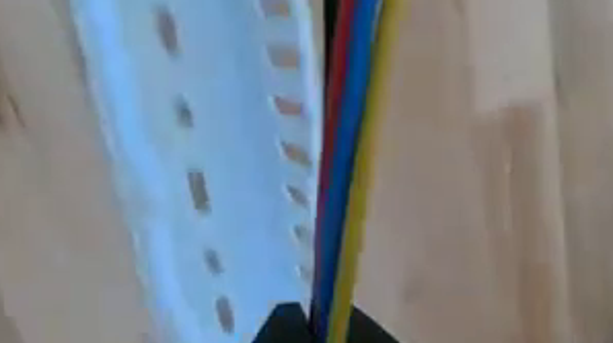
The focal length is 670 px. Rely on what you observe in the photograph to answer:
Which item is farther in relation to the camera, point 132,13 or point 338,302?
point 132,13

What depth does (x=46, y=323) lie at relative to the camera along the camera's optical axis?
19.5 centimetres

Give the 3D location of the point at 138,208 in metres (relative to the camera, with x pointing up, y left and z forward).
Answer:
(-0.011, 0.052, 0.201)

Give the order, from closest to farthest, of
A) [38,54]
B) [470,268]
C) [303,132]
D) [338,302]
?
[338,302], [38,54], [303,132], [470,268]

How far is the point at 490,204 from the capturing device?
0.269 meters

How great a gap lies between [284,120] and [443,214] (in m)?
0.079

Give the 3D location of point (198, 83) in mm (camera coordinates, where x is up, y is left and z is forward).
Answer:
(26, 33, 202)

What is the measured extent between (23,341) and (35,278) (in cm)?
2.1

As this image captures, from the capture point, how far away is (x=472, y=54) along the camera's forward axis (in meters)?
0.248

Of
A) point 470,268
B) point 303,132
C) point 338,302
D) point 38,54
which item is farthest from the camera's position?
point 470,268

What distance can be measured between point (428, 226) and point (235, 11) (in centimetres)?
11.0

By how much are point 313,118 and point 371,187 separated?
0.036 m

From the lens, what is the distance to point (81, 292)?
19.8 cm

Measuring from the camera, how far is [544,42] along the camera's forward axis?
262 millimetres

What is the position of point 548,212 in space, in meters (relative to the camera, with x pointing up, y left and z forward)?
(-0.018, -0.101, 0.286)

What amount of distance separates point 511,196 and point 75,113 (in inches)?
6.79

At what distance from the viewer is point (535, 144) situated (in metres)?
0.273

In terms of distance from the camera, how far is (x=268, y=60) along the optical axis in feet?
0.691

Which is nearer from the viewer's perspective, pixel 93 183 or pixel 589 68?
pixel 93 183

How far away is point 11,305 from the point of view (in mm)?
189

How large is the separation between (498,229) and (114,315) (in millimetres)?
156

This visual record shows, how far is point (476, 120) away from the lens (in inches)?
10.05

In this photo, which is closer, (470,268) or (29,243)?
(29,243)
